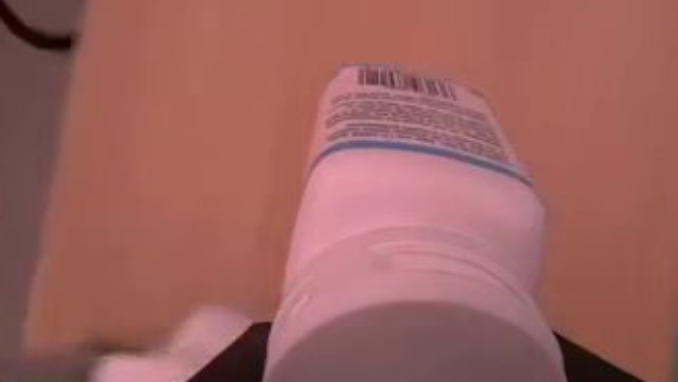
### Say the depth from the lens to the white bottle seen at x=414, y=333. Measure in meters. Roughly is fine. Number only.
0.07

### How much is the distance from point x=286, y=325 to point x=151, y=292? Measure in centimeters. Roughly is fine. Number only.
14

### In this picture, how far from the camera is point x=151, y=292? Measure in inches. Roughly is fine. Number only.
8

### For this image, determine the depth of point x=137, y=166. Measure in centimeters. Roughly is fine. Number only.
21

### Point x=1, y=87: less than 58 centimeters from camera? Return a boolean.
false

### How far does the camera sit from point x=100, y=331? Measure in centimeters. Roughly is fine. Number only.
21

